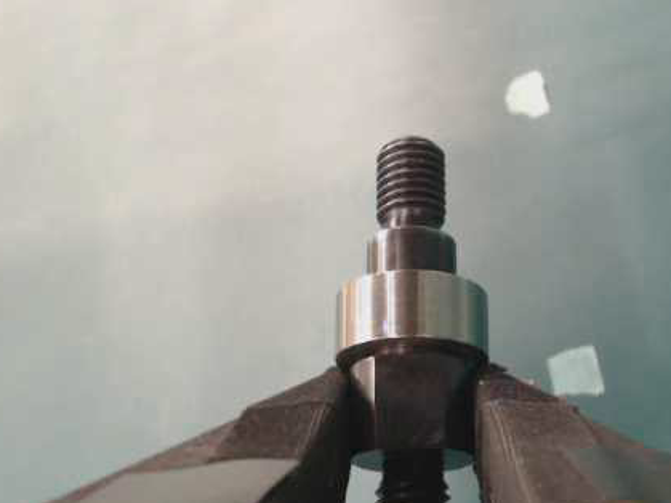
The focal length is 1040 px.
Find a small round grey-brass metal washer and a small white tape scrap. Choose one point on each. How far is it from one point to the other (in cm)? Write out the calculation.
Small round grey-brass metal washer: pixel (409, 301), depth ≈ 15.6 cm
Small white tape scrap: pixel (575, 374), depth ≈ 23.1 cm
Gap in the image plane ≈ 3.7 cm
Depth gap = 23.1 - 15.6 = 7.5 cm
Straight-line distance = √(gap in the image plane² + depth gap²) = √(3.7² + 7.5²) = 8.4 cm
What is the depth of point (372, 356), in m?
0.156
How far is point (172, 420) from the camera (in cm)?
25.5
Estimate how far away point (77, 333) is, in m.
0.271
